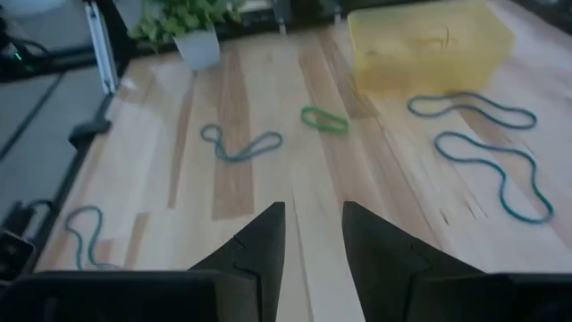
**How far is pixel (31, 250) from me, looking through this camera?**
11.6 in

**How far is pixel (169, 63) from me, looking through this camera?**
21.4 in

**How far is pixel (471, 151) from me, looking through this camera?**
12.6 in

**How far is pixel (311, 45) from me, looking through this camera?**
20.3 in

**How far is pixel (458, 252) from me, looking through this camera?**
9.9 in

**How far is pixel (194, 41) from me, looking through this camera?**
18.2 in

